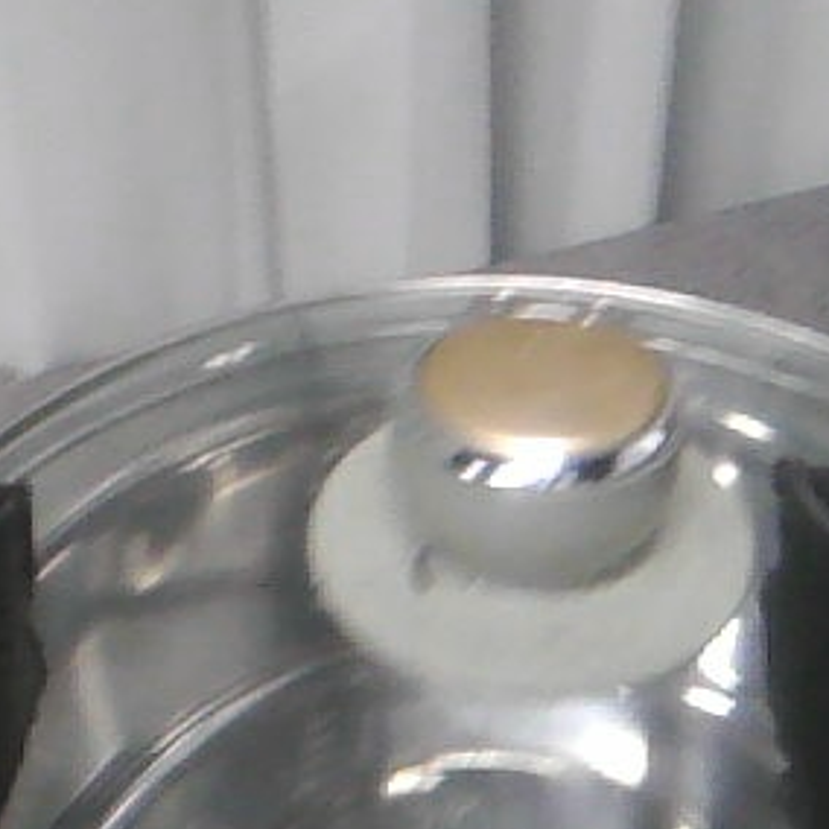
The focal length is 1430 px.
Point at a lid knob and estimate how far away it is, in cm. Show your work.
Pixel: (535, 436)
Edge pixels: (394, 438), (673, 466)
Apparent span = sqrt((673 - 394)**2 + (466 - 438)**2) = 280 px
True span ~ 4.0 cm
Distance = focal length * true span / apparent span = 1430 * 4.0 / 280 = 20.4 cm
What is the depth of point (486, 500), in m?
0.198
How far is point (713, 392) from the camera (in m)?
0.338
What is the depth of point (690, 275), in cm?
64.8
